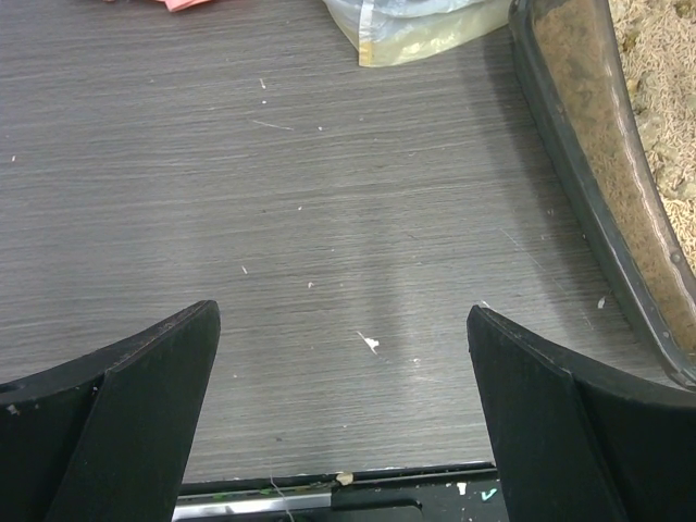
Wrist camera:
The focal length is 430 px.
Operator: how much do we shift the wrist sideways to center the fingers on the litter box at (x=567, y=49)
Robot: 14.9 cm to the right.
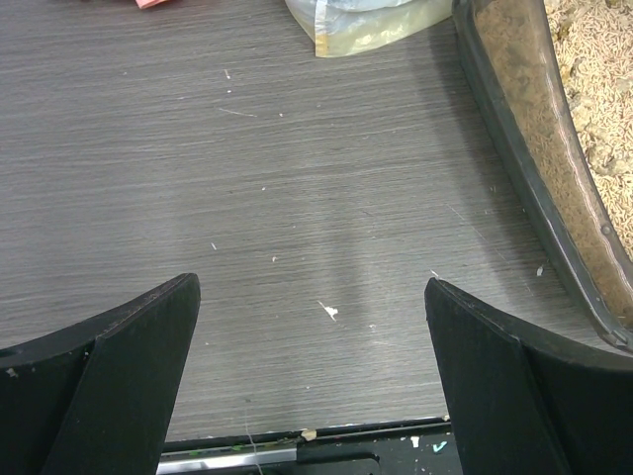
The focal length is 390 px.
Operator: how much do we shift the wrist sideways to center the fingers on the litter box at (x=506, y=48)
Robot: 14.2 cm to the right.
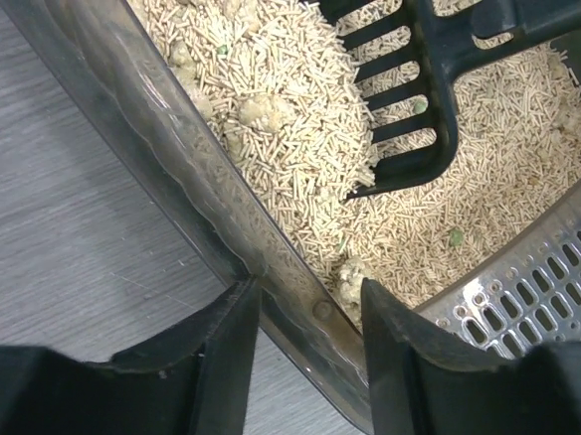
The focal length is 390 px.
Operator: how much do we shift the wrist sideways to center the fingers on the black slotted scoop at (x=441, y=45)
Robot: 5.1 cm to the right.
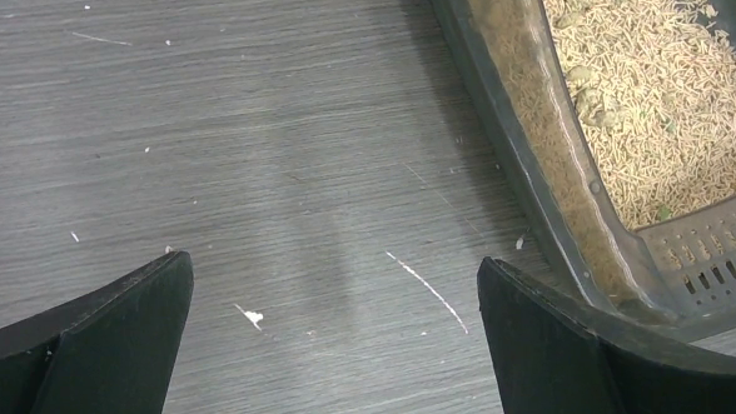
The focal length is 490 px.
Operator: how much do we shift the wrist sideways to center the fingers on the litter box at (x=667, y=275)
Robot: 18.4 cm to the right.
